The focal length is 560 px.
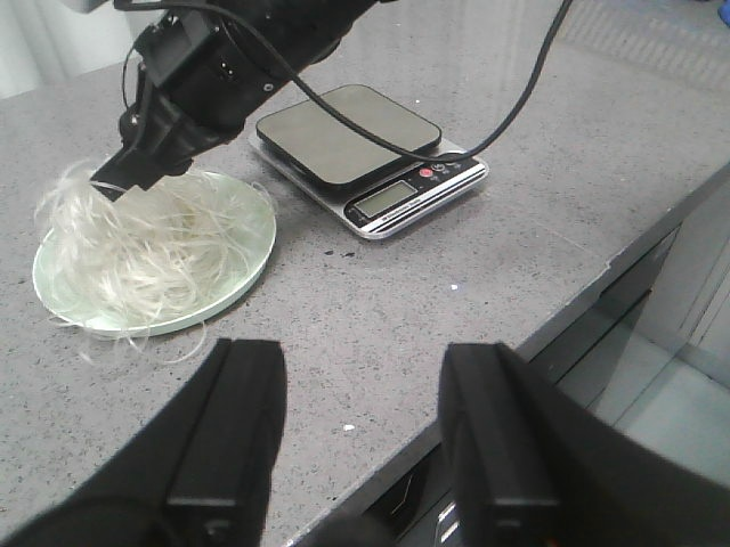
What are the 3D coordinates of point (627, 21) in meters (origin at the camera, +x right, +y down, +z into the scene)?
(0.366, -0.318, 0.789)

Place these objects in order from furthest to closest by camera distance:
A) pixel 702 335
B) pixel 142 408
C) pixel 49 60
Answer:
pixel 702 335, pixel 49 60, pixel 142 408

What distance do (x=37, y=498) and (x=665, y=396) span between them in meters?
1.410

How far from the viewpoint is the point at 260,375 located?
3.93 inches

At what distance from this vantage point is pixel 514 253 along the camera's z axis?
449 mm

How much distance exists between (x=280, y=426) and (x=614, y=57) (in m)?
0.732

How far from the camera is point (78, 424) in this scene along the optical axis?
348 millimetres

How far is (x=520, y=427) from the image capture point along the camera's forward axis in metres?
0.091

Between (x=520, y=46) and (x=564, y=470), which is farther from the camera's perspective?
(x=520, y=46)

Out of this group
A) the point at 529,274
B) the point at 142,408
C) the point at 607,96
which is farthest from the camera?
the point at 607,96

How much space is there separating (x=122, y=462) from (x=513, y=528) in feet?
0.180

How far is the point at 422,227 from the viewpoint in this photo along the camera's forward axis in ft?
1.561

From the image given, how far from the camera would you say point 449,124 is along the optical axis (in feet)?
1.966

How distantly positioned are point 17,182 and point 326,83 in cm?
34.6

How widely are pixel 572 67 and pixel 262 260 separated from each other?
47.9 centimetres

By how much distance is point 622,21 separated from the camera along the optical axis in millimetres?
789

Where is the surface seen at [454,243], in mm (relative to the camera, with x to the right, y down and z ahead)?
(73, -4, 459)

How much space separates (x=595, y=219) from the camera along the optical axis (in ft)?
1.566

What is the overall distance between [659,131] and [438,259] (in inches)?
11.90

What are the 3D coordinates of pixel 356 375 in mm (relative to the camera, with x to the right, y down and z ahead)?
(-6, 84, 369)

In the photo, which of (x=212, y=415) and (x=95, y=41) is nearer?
(x=212, y=415)

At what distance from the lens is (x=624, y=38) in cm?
74.7

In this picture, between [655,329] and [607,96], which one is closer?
[607,96]
